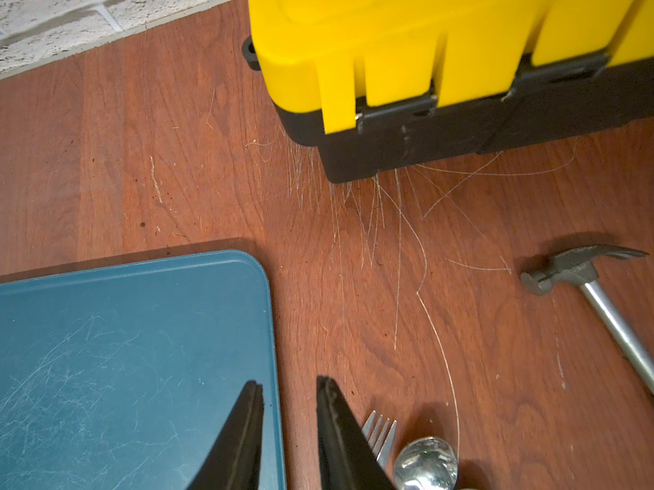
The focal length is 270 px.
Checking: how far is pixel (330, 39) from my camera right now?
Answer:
Roughly 8.9 cm.
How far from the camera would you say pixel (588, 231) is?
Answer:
Roughly 22.2 cm.
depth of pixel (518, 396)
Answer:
Roughly 20.8 cm.
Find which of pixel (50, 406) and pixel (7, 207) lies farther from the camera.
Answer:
Pixel (7, 207).
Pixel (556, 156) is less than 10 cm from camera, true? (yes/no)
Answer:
No.
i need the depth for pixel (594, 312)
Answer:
Roughly 21.2 cm.
